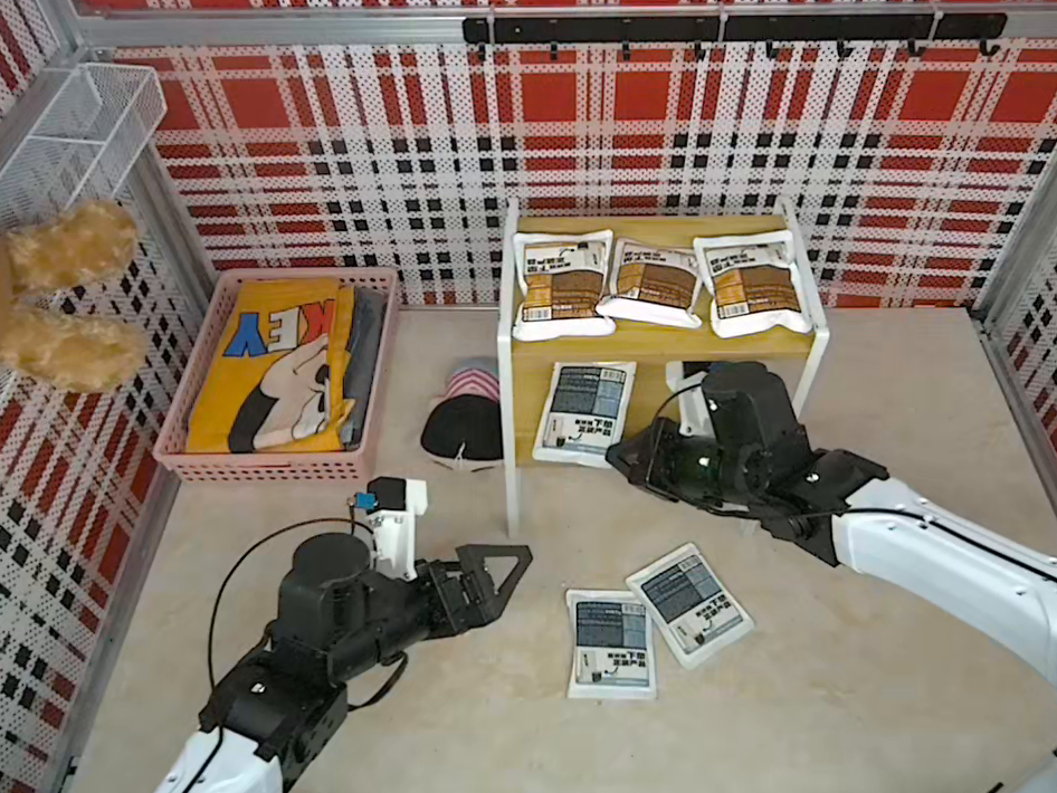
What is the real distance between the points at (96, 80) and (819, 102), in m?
0.850
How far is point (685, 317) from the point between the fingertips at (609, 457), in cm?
17.8
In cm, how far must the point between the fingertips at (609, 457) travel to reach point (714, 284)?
20.6
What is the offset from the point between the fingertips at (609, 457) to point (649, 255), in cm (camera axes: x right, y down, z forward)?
3.7, -20.0, -5.1
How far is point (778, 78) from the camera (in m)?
0.999
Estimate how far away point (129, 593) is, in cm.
100.2
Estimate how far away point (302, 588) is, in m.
0.582
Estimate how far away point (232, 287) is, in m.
1.169
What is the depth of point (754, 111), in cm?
103.7
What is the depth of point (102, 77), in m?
0.927
